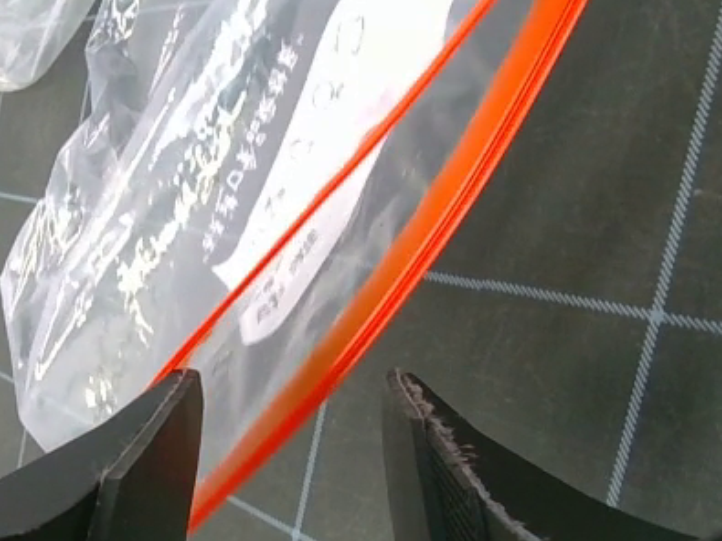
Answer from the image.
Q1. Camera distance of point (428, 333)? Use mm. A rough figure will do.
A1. 249 millimetres

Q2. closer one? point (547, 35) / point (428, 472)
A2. point (428, 472)

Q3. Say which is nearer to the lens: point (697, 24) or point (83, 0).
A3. point (697, 24)

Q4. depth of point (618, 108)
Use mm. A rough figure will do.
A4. 221 millimetres

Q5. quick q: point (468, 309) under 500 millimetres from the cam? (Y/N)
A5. Y

